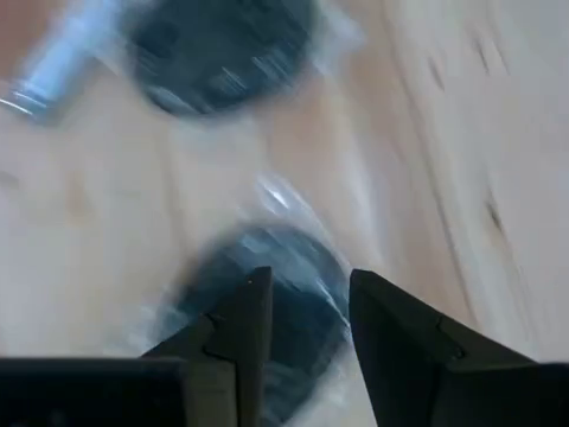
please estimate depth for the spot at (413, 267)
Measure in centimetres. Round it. 18 cm
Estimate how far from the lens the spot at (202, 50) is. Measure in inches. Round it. 7 in
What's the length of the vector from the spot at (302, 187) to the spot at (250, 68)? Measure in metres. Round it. 0.06 m
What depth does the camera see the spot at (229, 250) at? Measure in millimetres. 178 mm
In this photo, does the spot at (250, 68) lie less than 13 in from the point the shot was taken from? yes
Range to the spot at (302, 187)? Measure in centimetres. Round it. 19 cm
